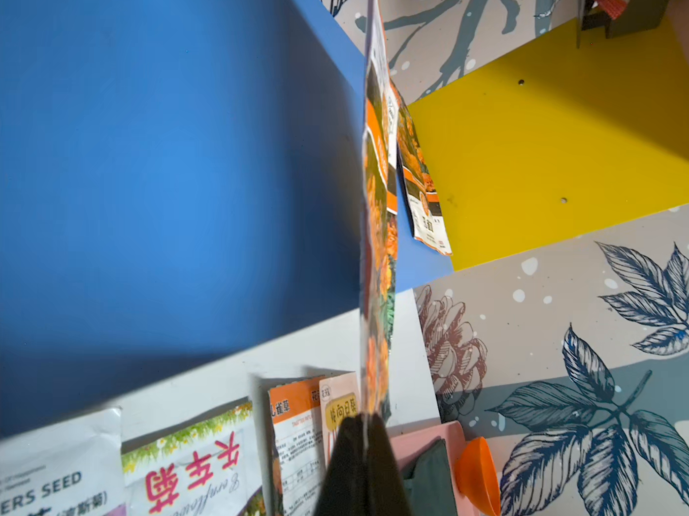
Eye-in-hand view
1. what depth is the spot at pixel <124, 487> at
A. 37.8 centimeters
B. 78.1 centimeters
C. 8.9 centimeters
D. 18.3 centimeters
D.
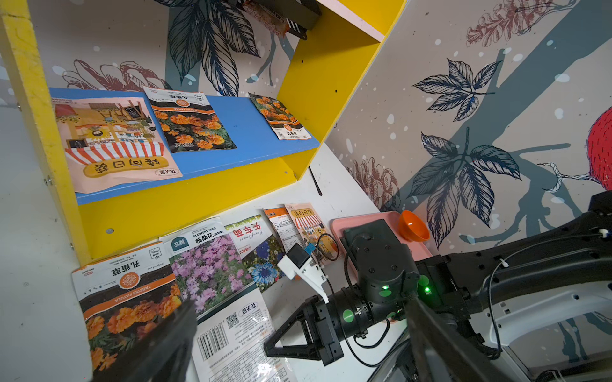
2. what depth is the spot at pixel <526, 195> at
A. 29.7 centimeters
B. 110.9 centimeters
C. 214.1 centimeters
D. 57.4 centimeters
D.
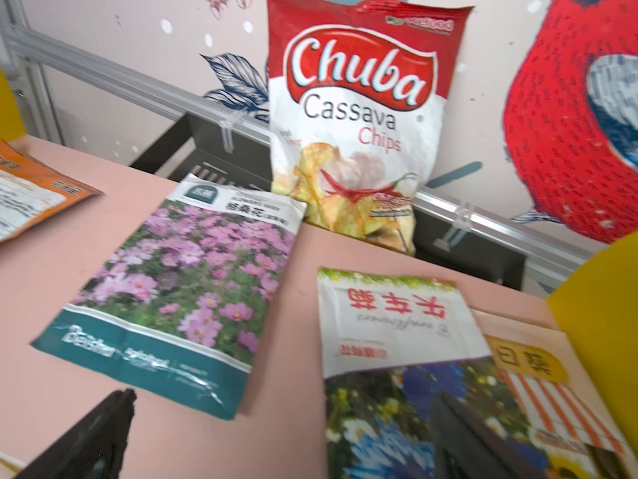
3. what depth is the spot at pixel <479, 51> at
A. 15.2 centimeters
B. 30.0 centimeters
B.
